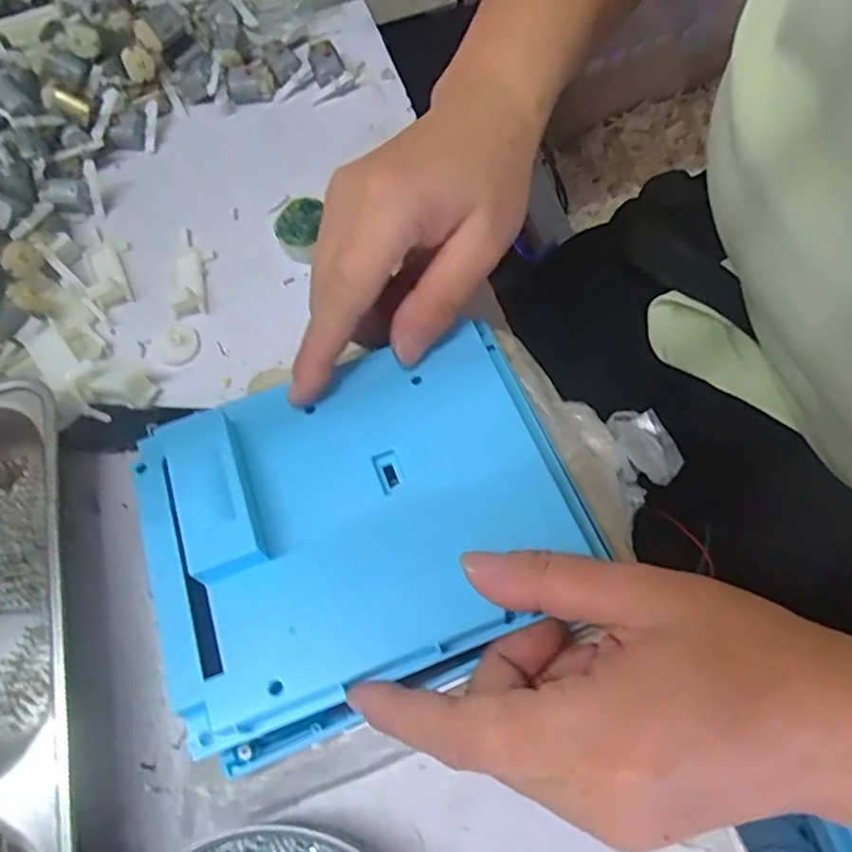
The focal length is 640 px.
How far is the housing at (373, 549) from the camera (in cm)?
23.6
